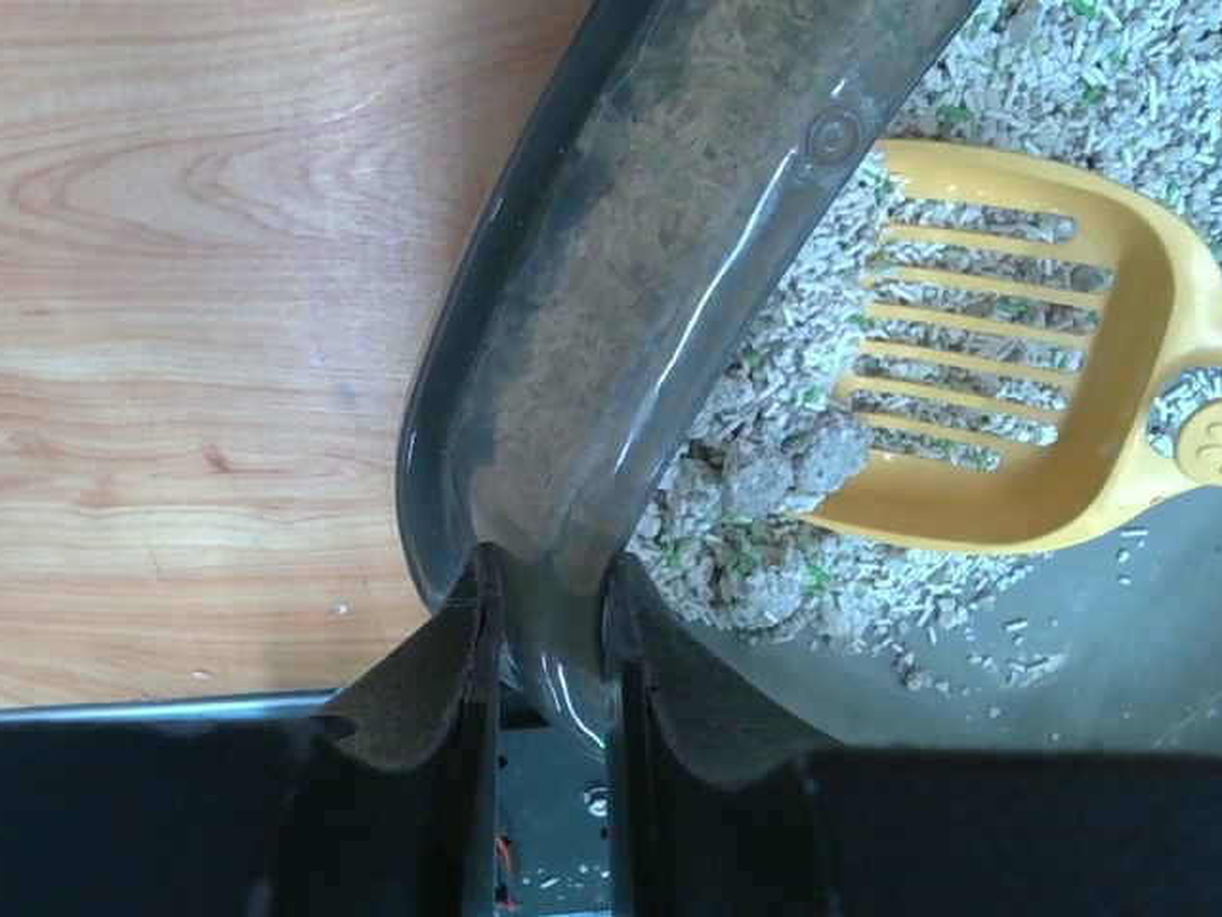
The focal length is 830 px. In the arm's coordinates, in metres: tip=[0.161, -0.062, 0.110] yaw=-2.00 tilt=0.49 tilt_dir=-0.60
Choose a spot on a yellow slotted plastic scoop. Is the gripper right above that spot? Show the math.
Yellow slotted plastic scoop: pixel (1062, 491)
Spot straight below the gripper: (561, 565)
Gap right in the image ~ 0.140 m
Gap up in the image ~ -0.014 m (as if seen from straight overhead; perspective puts the point's pixel above the landing spot)
Image right, in the arm's axes = (cos(yaw), sin(yaw)) = (cos(-2.00), sin(-2.00)) = (-0.416, -0.909)
Image up, in the arm's axes = (-sin(yaw), cos(yaw)) = (0.909, -0.416)
Move = gap right * image right + gap up * image up = 0.140 * (-0.416, -0.909) + (-0.014) * (0.909, -0.416) = (-0.071, -0.121) m
Goal = tip + move = (0.161, -0.062) + (-0.071, -0.121) = (0.090, -0.183) m
Length of the move = sqrt((-0.071)**2 + (-0.121)**2) = 0.140 m
Lined up (within 0.02 m)? 0.140 >= 0.02, so no
